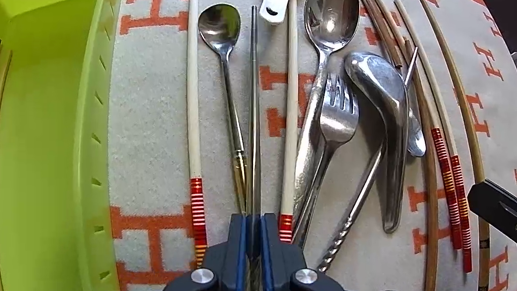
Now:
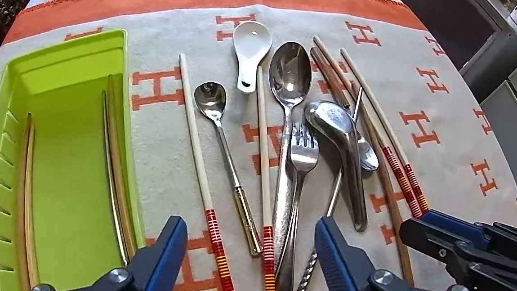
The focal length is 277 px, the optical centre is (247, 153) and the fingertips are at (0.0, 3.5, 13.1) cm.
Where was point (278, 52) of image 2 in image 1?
out of view
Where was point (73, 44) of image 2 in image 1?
out of view
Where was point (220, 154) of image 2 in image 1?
[222, 101]
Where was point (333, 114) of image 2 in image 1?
[382, 72]
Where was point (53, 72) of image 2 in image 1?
out of view
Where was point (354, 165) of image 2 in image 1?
[399, 144]
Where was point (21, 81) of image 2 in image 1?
out of view
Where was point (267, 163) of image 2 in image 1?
[294, 122]
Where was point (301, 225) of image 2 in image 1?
[318, 216]
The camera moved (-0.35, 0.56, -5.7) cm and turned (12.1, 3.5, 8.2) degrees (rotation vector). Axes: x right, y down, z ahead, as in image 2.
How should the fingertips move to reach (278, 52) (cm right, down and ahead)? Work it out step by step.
Match in image 1: out of view, so can't triangulate
Depth by eye ≈ 24.3 cm
Right of the camera ≈ 2.9 cm
Down from the camera ≈ -9.3 cm
From the fingertips = (right, down, depth) - fingertips = (2.9, -9.3, 24.3) - (0.0, 3.5, 13.1) = (2.9, -12.8, 11.2) cm
Between the fingers? no
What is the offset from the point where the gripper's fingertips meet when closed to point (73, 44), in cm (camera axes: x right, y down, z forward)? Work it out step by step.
Match in image 1: out of view, so can't triangulate
Depth by eye ≈ 18.3 cm
Right of the camera ≈ -14.3 cm
Down from the camera ≈ -9.0 cm
From the fingertips = (right, down, depth) - fingertips = (-14.3, -9.0, 18.3) - (0.0, 3.5, 13.1) = (-14.3, -12.5, 5.2) cm
Between the fingers? no
